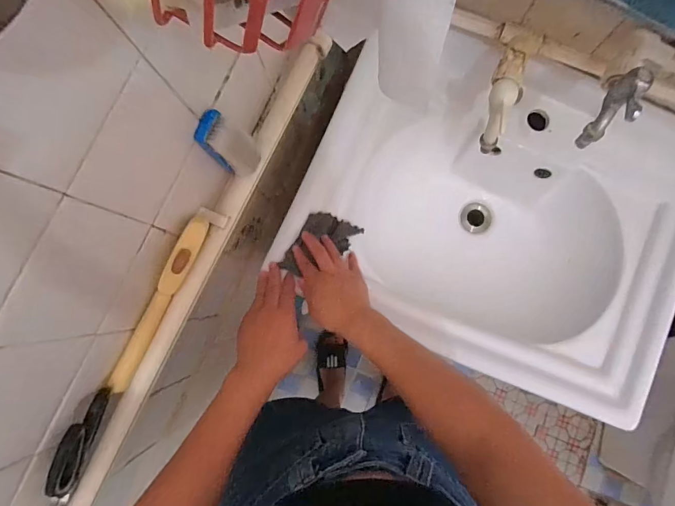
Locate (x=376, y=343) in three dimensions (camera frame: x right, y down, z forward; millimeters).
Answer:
(45, 101, 421)

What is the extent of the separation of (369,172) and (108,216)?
38.6 cm

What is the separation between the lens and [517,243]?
675 millimetres

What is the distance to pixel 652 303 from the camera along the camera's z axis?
53.7cm

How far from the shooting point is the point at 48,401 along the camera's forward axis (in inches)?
13.83

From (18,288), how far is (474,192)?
635 mm

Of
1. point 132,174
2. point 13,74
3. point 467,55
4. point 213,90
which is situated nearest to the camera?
point 13,74

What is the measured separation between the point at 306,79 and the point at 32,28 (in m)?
0.320

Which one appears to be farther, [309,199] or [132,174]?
[309,199]

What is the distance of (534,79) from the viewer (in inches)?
22.01

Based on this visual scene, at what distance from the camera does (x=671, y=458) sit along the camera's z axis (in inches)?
36.57

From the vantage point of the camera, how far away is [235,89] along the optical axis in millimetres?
416

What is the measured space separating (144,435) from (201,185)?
44.5 cm

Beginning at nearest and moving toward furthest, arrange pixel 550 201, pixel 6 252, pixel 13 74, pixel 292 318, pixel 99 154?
pixel 13 74 → pixel 6 252 → pixel 99 154 → pixel 292 318 → pixel 550 201

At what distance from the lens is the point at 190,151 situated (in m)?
0.385

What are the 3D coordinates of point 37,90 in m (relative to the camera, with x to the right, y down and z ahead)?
(-0.163, -0.089, 0.230)

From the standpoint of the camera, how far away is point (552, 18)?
474 millimetres

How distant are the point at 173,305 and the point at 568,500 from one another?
0.402m

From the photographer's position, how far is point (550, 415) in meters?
1.302

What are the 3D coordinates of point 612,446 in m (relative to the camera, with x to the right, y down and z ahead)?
(0.942, 0.664, 1.193)

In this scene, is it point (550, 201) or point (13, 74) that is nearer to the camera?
point (13, 74)

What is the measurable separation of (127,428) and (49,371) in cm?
12.9
